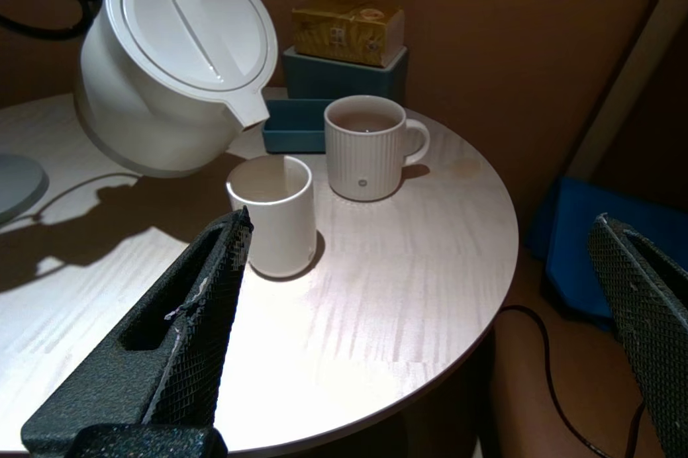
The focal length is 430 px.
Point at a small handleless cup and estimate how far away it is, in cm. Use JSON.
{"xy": [272, 212], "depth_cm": 37.1}
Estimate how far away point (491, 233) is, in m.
0.47
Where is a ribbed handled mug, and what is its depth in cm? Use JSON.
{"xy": [369, 145], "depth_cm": 48.1}
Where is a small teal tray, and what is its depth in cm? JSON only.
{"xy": [294, 125], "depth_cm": 62.4}
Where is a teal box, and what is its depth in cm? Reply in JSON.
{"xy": [341, 73], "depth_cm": 61.4}
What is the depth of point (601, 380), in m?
0.64
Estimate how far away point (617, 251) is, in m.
0.10
